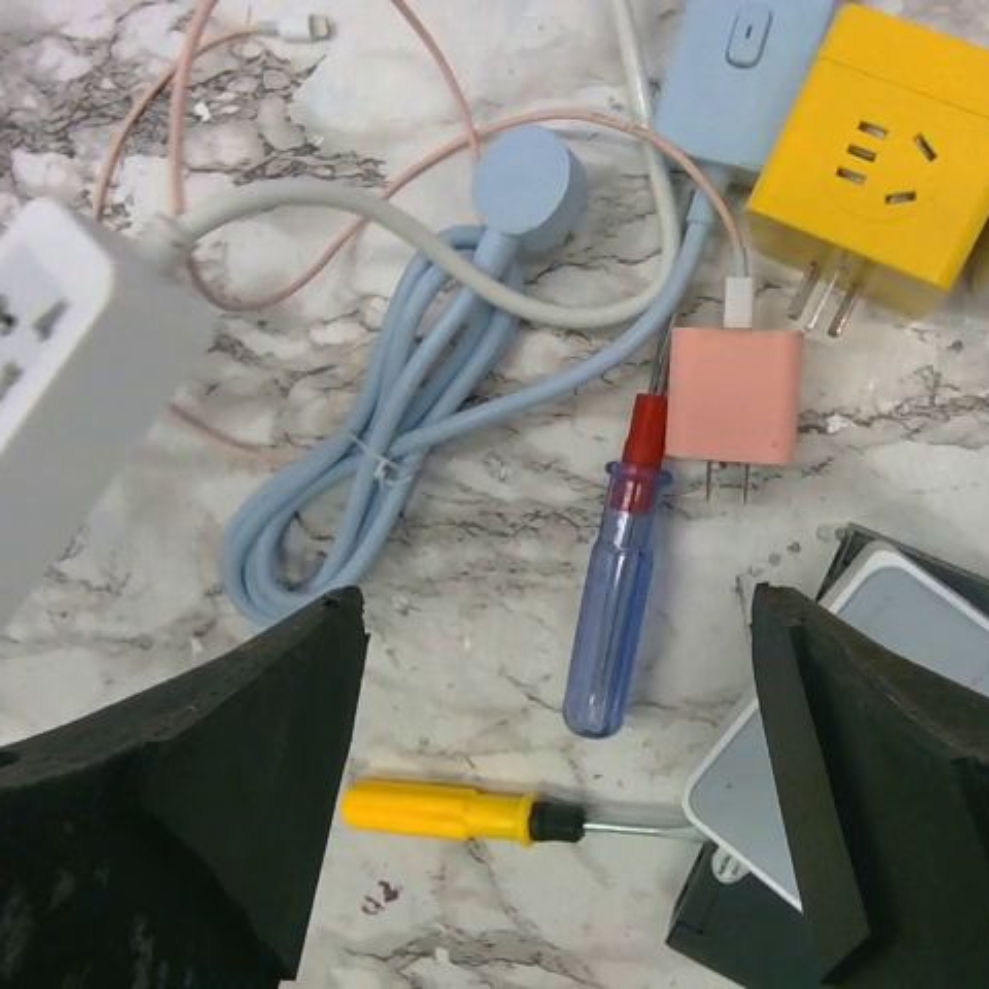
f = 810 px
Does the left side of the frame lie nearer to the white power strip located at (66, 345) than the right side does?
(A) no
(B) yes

B

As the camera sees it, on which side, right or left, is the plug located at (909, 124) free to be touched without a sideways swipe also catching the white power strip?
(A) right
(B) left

A

